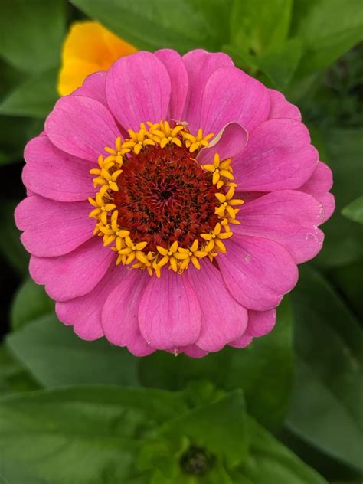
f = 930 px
For the pink zinnia flower at (171, 204), the width is 0.068 m.
The width across the cluster of yellow florets at (122, 234) works out to 0.033 m.
Edge to edge, the dark red flower center at (165, 197) spans 0.024 m.
Comparing the pink petal at (216, 309) with the green leaf at (237, 370), the object at greater depth is the green leaf.
